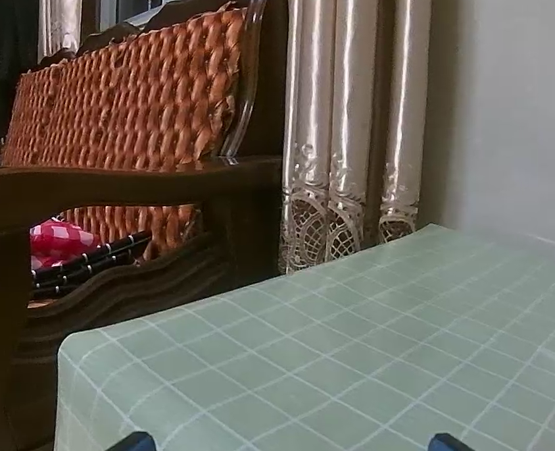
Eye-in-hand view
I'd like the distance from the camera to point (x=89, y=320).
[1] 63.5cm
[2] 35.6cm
1
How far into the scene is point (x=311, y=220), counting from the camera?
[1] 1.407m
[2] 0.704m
2
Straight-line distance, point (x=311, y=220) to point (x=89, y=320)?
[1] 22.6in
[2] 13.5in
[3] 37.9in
2
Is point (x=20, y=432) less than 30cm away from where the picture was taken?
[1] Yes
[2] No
2
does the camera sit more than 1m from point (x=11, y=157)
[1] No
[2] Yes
2
